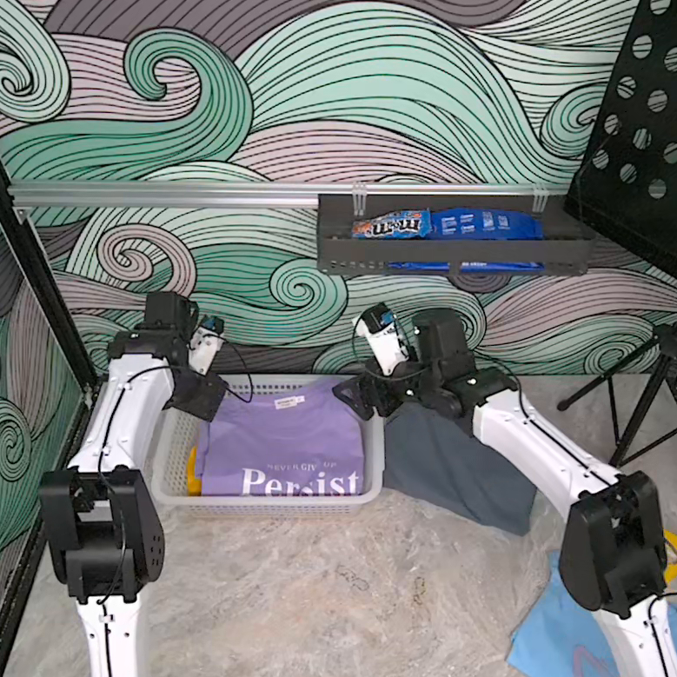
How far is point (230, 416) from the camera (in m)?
1.090
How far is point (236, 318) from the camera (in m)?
1.186
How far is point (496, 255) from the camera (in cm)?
91.3
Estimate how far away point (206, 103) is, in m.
0.888
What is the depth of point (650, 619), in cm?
63.5
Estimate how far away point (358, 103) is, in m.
0.894
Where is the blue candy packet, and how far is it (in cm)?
(471, 223), 93.7 cm
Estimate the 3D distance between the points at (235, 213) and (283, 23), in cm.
29.6
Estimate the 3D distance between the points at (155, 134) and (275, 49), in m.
0.224
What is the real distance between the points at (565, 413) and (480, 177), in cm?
46.1
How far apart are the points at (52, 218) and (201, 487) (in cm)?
49.7
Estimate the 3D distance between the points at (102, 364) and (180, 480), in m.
0.392
